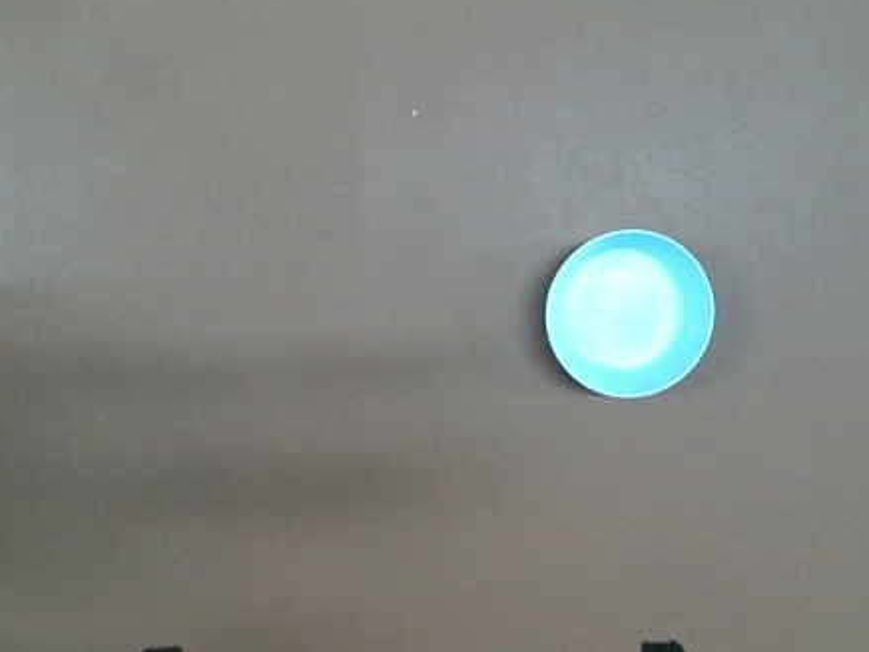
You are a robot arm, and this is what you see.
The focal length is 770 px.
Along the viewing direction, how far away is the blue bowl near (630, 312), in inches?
23.0in
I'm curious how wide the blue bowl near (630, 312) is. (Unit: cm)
12.4cm
